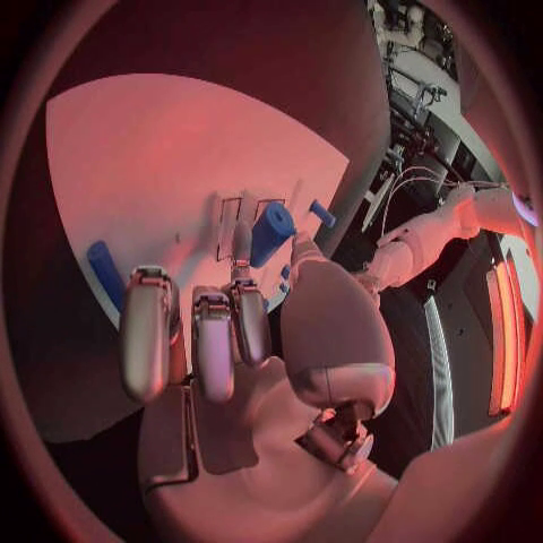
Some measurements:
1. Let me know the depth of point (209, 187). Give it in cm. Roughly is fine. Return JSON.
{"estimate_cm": 11}
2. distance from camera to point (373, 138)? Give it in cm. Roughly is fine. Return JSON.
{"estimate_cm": 30}
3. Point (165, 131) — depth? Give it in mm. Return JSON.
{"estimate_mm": 67}
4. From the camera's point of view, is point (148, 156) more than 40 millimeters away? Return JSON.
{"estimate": true}
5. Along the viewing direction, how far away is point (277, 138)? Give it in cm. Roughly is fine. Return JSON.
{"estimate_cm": 13}
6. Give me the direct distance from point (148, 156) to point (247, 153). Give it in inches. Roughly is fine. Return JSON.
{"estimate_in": 3}
